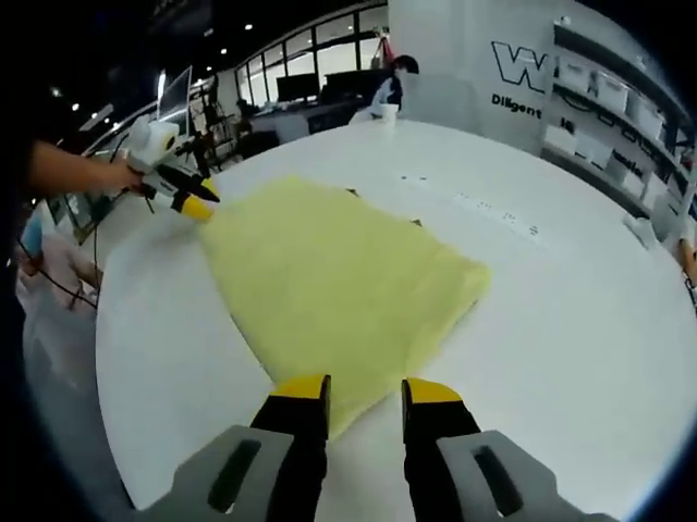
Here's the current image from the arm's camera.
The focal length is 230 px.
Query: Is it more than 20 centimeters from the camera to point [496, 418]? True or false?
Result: false
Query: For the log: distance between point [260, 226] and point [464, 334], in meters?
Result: 0.265 meters
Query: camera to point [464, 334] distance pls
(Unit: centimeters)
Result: 16.7 centimeters
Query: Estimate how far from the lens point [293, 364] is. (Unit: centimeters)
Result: 15.2 centimeters
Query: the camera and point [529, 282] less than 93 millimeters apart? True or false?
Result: false
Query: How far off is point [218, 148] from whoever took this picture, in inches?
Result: 126.7 inches
